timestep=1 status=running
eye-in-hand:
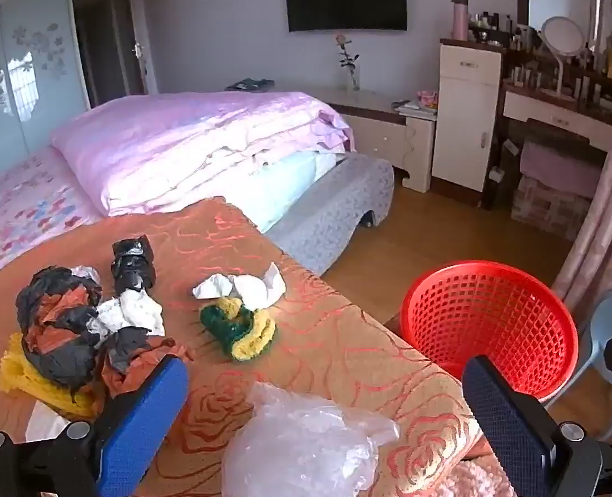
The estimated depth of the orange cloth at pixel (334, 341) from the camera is 0.26 metres.
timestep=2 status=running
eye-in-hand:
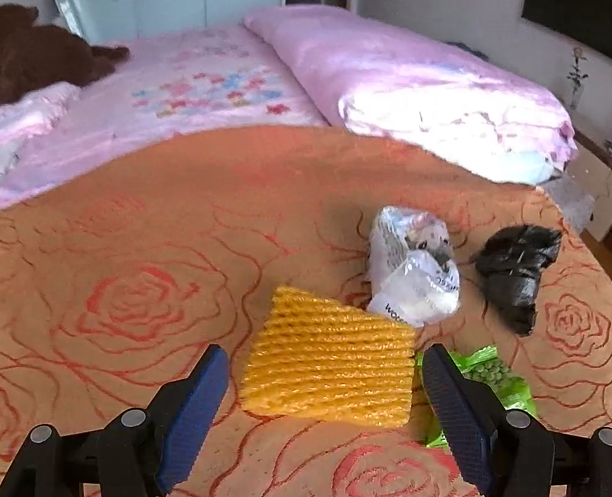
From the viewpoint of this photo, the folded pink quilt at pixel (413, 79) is 0.63 metres away.
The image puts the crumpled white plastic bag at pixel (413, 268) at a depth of 0.17 metres.
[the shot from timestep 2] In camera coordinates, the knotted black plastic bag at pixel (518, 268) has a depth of 0.18 metres.
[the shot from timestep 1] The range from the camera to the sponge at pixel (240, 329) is 0.24 metres.
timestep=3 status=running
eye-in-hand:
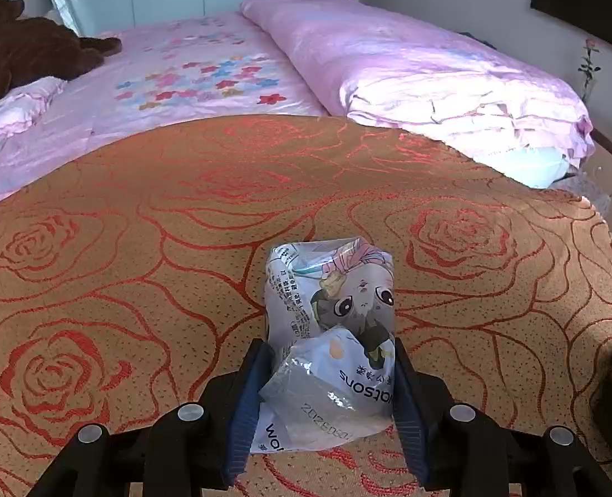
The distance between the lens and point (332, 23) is 0.74 metres.
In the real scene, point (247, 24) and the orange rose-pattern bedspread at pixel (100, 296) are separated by 1.60 metres, point to point.
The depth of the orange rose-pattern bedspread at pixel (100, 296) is 0.14 metres.
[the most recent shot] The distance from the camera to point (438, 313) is 0.15 metres.
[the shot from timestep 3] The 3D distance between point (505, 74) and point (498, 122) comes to 0.14 metres.
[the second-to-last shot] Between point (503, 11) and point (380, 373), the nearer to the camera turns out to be point (380, 373).
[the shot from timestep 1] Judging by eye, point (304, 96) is 1.10 metres from the camera.
